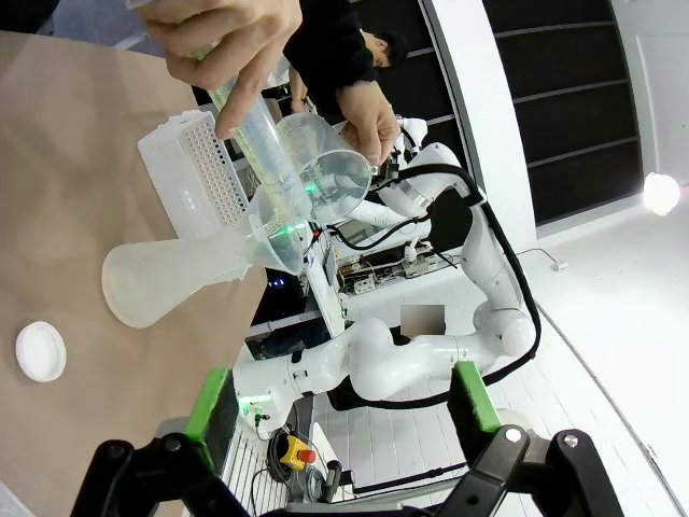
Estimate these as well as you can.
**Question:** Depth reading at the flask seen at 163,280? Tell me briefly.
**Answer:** 0.40 m from the camera.

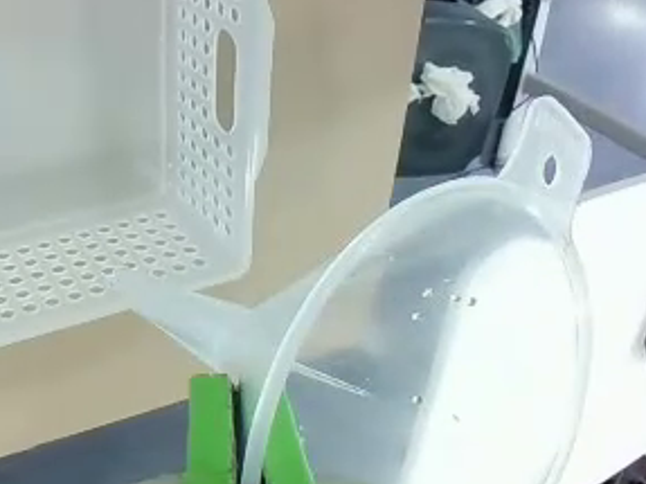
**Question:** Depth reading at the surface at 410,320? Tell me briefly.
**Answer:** 0.18 m from the camera.

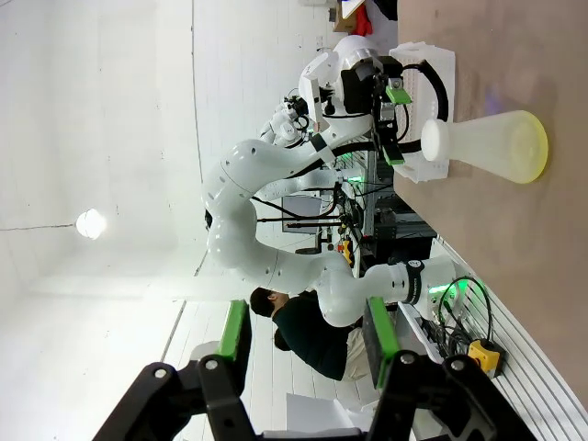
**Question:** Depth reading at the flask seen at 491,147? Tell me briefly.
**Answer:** 0.38 m from the camera.

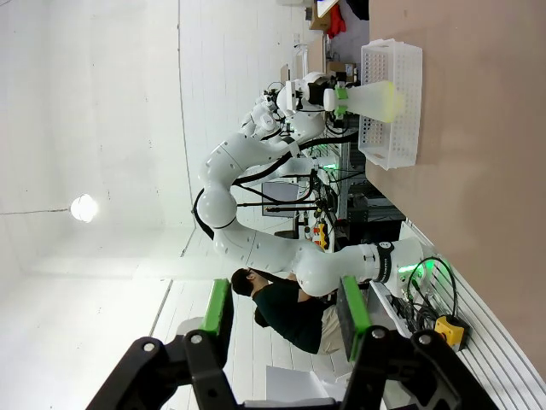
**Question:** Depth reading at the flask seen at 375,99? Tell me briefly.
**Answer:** 0.67 m from the camera.

